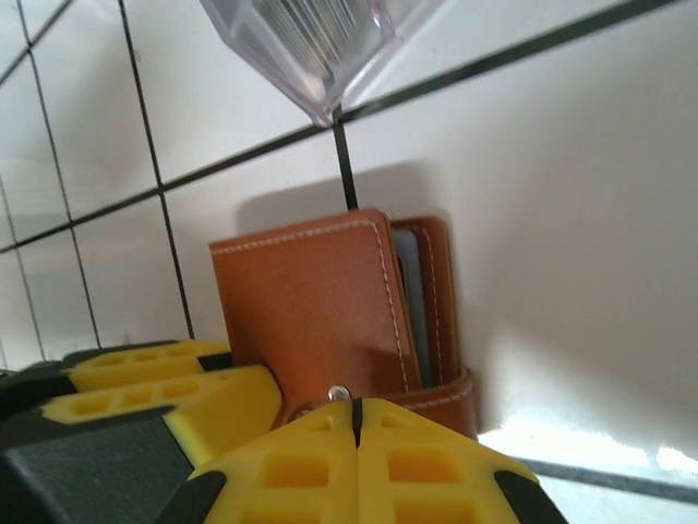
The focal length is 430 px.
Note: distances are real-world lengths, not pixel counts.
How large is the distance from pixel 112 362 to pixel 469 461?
0.14 m

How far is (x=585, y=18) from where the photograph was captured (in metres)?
0.09

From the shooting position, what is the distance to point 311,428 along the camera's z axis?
7.8cm

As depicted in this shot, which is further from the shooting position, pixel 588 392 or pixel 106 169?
pixel 106 169

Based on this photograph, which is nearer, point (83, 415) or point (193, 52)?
point (83, 415)

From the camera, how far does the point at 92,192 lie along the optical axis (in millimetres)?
226

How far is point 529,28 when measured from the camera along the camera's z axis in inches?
3.66

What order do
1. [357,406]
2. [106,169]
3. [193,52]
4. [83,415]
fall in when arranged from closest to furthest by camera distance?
[357,406]
[83,415]
[193,52]
[106,169]

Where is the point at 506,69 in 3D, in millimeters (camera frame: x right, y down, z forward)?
(36, -45, 97)

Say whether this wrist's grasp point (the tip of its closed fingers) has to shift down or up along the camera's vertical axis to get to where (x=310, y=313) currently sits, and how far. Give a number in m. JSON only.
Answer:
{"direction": "up", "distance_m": 0.021}

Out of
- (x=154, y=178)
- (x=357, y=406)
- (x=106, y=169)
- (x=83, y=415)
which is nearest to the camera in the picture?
(x=357, y=406)

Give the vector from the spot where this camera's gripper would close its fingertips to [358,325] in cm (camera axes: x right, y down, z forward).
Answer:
(0.0, -1.9, 2.1)

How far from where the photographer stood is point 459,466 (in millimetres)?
65

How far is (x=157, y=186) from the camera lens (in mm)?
189

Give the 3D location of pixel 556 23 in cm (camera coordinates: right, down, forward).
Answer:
(4.4, -5.1, 9.0)

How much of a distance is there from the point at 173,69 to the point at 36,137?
0.486 feet

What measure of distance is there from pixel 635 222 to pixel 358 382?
0.08 meters

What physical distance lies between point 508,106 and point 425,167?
0.03 m

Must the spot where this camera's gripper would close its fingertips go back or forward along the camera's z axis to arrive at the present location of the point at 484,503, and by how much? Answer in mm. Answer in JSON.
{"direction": "back", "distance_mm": 38}

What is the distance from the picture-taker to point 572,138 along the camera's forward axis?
0.09 m

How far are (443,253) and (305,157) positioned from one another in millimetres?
55

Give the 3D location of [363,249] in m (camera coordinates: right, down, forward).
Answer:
(0.004, -0.004, 0.110)

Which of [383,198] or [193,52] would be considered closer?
[383,198]

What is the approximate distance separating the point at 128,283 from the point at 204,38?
0.13 meters

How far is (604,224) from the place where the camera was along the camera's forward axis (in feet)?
0.30

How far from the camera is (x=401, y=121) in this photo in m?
0.12

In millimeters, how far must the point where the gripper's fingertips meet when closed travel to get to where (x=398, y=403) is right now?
15
